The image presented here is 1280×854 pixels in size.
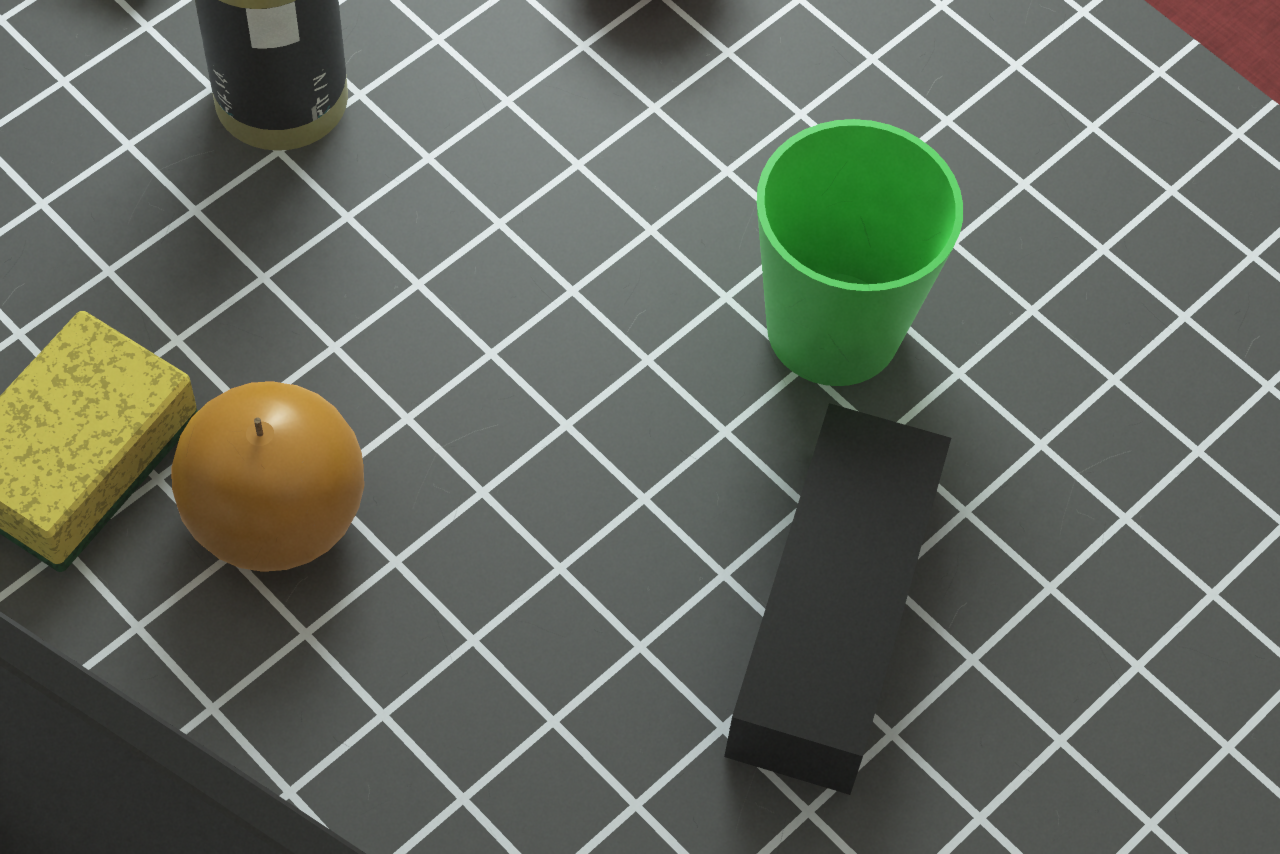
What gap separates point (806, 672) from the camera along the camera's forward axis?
89.7 centimetres

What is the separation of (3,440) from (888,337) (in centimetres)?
35.2

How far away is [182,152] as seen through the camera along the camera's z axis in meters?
1.05

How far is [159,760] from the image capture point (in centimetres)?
41.5

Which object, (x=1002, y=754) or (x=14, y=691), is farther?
(x=1002, y=754)

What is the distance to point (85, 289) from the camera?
1.01m

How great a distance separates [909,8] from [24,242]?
0.41m

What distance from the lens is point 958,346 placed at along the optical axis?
1016mm

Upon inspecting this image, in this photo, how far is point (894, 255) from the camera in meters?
1.00

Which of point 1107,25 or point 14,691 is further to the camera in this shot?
point 1107,25

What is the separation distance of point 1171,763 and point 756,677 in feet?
0.55

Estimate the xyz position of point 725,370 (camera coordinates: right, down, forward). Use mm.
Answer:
(36, -24, 1006)

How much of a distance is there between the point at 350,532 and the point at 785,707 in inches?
7.65

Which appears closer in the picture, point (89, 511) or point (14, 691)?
point (14, 691)

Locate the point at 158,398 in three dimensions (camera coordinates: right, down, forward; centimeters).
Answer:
(-19.0, -1.1, 95.0)

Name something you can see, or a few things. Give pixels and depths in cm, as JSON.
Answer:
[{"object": "block", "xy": [837, 600], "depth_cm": 91.2}]

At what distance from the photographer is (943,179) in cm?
94.7

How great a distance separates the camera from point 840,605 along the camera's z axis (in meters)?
0.91
